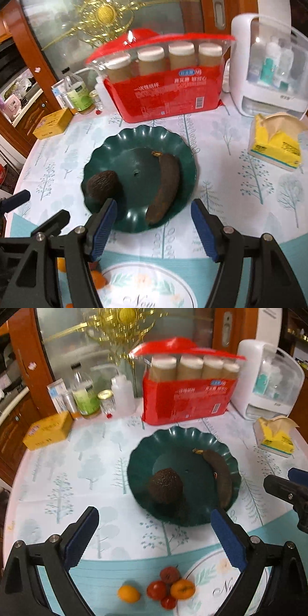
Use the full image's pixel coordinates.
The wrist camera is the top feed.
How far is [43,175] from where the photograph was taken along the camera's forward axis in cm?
35.9

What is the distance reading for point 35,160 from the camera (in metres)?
0.414

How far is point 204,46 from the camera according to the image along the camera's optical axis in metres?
0.234

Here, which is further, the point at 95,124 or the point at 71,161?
the point at 95,124

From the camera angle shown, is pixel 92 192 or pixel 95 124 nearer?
pixel 92 192

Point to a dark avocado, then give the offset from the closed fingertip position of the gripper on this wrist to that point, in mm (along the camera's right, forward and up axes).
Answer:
(103,185), offset (-88, 111, -9)

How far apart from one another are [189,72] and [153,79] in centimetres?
7.7

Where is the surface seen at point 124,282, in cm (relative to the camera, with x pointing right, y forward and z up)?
(-5.3, 17.5, -22.4)

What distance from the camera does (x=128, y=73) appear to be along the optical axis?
0.262 meters

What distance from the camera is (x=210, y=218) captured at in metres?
0.085

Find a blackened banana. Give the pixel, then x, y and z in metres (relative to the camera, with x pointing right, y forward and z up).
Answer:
(166, 187), at (0.020, 0.233, -0.055)

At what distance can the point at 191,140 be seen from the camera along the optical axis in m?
0.326

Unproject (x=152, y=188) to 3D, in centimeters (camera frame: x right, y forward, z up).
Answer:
(-0.3, 26.9, -6.5)

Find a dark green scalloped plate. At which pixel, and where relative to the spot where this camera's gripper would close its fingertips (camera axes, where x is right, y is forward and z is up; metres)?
(127,142), offset (-0.064, 0.214, 0.072)

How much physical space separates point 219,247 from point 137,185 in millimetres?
228

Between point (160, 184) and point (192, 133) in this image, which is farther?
point (192, 133)

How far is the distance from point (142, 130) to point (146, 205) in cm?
17.5

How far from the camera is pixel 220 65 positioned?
25.5 cm

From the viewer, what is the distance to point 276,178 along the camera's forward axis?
0.227 m

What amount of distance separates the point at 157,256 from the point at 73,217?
20.1cm
